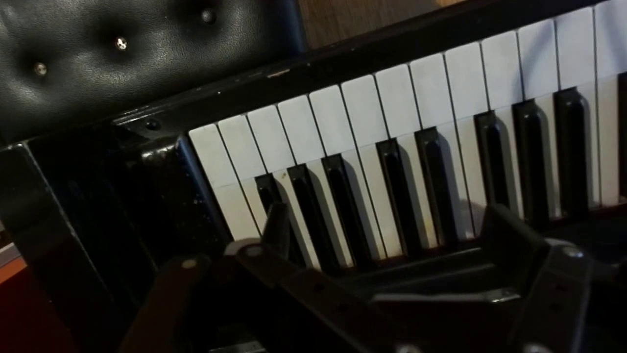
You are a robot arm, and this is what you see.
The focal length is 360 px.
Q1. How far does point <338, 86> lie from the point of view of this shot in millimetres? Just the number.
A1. 250

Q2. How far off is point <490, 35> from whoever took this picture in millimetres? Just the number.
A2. 237

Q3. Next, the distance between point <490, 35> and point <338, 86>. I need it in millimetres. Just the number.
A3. 104

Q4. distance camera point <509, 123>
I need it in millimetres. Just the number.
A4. 251

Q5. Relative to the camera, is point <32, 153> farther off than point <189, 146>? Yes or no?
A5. No.

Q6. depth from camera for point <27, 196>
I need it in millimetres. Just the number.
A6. 220

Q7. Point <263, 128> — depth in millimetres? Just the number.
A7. 261

